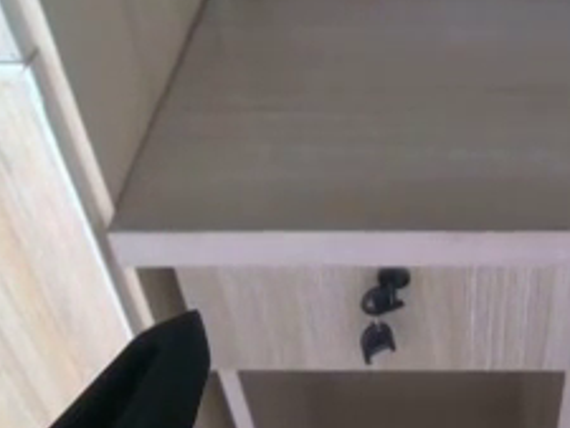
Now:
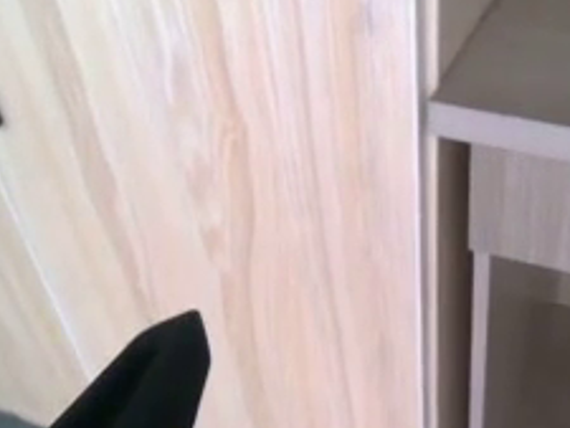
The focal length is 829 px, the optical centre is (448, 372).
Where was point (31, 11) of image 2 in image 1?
out of view
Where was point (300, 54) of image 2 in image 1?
out of view
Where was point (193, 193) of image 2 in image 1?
out of view
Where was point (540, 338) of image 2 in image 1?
[330, 401]
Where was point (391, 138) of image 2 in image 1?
[75, 278]
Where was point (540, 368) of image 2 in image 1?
out of view
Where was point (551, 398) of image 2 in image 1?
out of view
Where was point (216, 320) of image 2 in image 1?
out of view
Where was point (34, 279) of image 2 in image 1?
out of view
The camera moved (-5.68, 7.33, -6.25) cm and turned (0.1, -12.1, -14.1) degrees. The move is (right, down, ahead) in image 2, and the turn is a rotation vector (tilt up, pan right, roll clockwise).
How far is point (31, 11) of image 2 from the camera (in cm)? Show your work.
Same point in image 1: out of view, so can't triangulate
Depth ≈ 61.5 cm
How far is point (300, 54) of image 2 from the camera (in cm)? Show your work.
Same point in image 1: out of view, so can't triangulate
Depth ≈ 57.5 cm
